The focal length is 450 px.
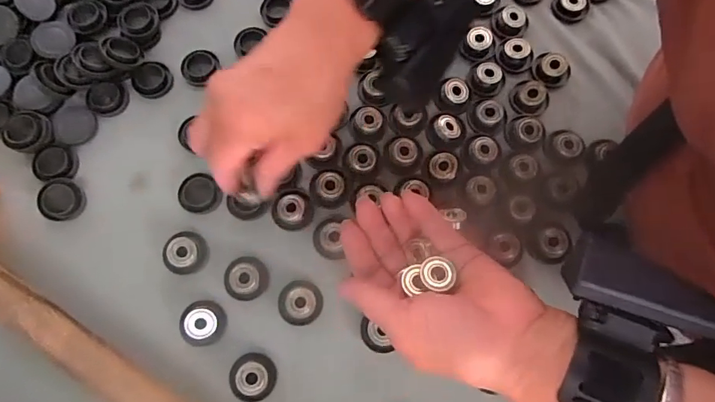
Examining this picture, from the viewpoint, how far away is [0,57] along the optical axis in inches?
14.74

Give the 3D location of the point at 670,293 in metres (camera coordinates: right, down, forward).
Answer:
(0.150, 0.044, 0.218)

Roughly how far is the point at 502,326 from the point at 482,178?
15.2 centimetres

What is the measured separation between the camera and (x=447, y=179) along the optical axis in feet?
1.17

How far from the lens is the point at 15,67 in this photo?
1.224ft

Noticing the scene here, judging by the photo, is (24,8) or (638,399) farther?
(24,8)

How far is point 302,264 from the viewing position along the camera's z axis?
0.34 m

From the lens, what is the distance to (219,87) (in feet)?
0.81

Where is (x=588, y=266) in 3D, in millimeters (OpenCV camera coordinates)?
(115, 33, 226)

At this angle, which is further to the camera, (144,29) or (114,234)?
(144,29)

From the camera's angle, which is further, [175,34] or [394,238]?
[175,34]

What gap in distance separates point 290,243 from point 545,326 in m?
0.19

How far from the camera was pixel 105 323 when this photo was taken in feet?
1.03

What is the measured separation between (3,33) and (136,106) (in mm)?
128

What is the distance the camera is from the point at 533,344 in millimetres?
223

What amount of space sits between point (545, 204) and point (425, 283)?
144mm

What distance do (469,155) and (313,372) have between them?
204 mm

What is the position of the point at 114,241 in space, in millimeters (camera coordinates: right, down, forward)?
(-184, 30, 342)

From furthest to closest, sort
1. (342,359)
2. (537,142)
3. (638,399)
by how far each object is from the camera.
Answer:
(537,142) → (342,359) → (638,399)

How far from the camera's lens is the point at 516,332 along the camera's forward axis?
22.8 cm

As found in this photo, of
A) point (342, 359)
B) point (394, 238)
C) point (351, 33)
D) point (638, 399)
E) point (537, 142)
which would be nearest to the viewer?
point (638, 399)

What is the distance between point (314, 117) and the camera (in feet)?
0.87

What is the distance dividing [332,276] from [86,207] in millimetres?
198
